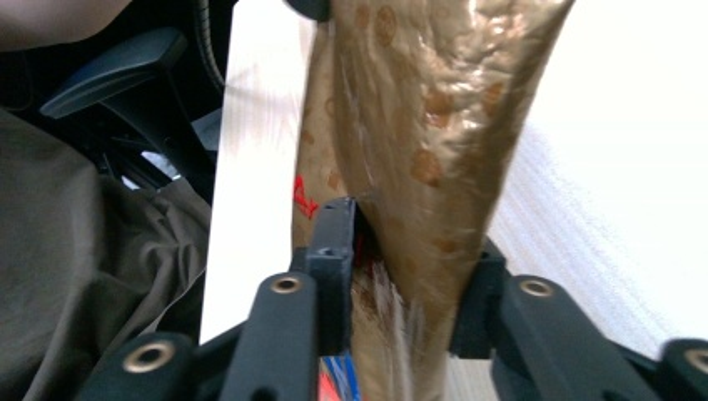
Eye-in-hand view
need distance the point at column 161, row 291 to the point at column 288, row 348
(Unit: centimetres)
Estimated: 35.2 cm.

I'd like to know which is nearer the camera: the point at column 187, row 319 or the bag seen at column 426, row 167. (Use "missing" if it's out of view.)
Going with the bag seen at column 426, row 167.

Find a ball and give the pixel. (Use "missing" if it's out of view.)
missing

Now find how far the point at column 434, row 338 is from the point at column 638, row 84. (Unit: centimetres)
It comes to 20.0 cm.

